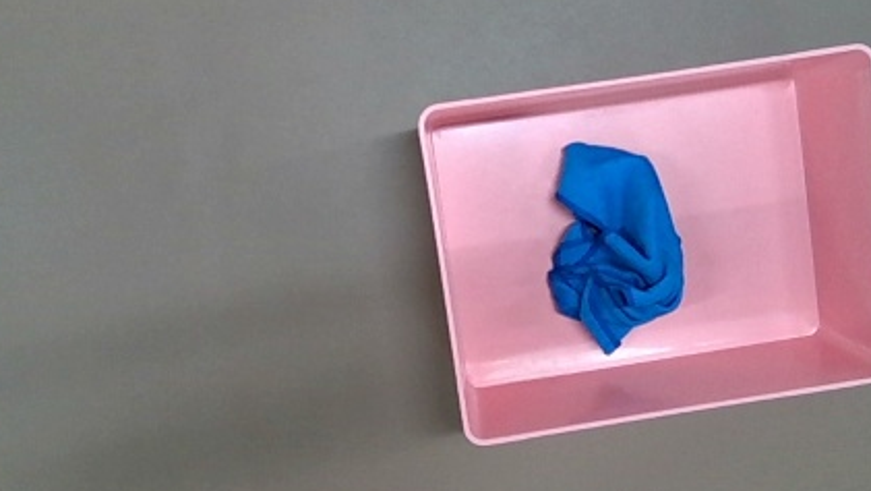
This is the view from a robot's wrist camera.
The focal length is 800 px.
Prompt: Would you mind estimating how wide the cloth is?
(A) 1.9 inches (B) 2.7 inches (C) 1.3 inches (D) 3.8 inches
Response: D

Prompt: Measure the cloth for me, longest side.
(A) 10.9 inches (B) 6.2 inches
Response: B

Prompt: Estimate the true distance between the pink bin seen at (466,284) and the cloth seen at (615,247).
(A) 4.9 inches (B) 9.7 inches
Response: A

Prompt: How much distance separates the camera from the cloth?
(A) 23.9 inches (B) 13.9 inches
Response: A

